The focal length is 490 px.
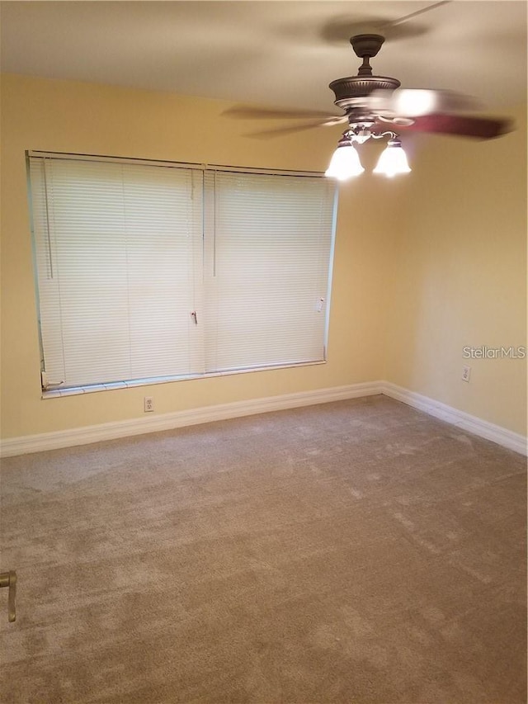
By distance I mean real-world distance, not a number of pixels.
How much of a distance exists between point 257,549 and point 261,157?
2.67m

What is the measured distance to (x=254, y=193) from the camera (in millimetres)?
3627

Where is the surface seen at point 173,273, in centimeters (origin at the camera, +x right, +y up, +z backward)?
(-65, 56, -348)

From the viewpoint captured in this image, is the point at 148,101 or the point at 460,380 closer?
the point at 148,101

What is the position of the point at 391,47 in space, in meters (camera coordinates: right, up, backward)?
(0.56, 1.34, -2.14)

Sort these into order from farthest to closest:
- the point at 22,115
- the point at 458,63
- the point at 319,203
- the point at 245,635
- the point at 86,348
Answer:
1. the point at 319,203
2. the point at 86,348
3. the point at 22,115
4. the point at 458,63
5. the point at 245,635

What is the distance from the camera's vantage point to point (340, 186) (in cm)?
397

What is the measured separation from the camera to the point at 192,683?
169 cm

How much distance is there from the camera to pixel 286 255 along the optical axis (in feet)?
12.8

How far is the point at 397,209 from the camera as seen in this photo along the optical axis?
4258 mm

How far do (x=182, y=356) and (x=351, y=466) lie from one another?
147 centimetres

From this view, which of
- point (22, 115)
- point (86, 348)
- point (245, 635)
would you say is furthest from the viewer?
point (86, 348)

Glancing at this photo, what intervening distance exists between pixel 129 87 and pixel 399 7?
188 centimetres

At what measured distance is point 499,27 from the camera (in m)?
1.92

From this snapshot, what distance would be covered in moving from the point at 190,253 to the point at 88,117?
105 centimetres

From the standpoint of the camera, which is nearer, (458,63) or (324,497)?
(458,63)

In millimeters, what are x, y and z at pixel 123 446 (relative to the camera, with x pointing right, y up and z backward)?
(-984, -658, -3396)

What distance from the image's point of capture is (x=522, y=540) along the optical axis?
2488 mm

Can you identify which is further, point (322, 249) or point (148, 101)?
point (322, 249)

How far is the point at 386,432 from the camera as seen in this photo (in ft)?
12.3

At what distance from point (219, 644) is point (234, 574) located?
378 millimetres

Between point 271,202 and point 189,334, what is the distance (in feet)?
3.90

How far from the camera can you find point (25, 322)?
3.07 m
